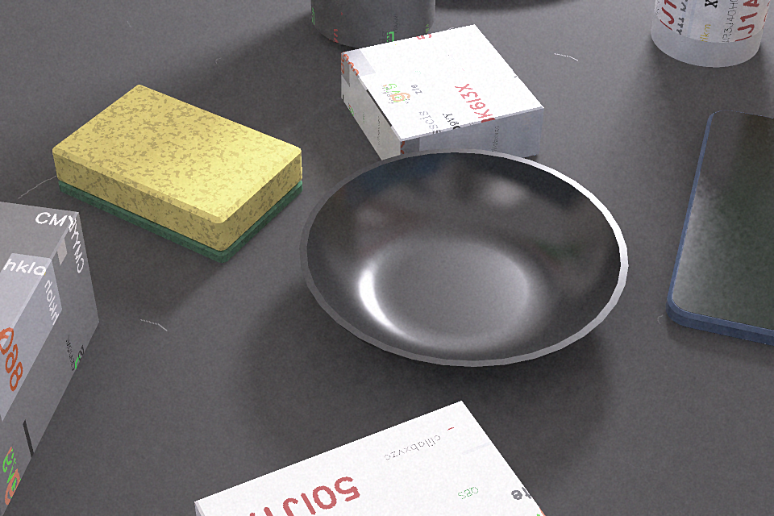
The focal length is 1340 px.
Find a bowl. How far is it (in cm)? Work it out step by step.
Position in the image: (463, 258)
Opposite edges: (300, 259), (627, 259)
Size in the image = 627 - 300 = 327 px
Physical size ≈ 13.2 cm
Depth = focal length * physical size / size in the image = 1340 * 13.2 / 327 = 54.1 cm
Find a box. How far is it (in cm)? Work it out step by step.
Position in the image: (440, 96)
Opposite edges: (342, 94), (529, 90)
Size in the image = sqrt((529 - 342)^2 + (94 - 90)^2) = 187 px
Physical size ≈ 9.4 cm
Depth = focal length * physical size / size in the image = 1340 * 9.4 / 187 = 67.4 cm
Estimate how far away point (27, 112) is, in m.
0.659
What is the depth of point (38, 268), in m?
0.485
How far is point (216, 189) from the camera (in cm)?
57.5
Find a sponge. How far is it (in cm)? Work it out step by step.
Position in the image: (180, 172)
Opposite edges: (82, 126), (278, 213)
Size in the image = sqrt((278 - 82)^2 + (213 - 126)^2) = 214 px
Physical size ≈ 9.8 cm
Depth = focal length * physical size / size in the image = 1340 * 9.8 / 214 = 61.4 cm
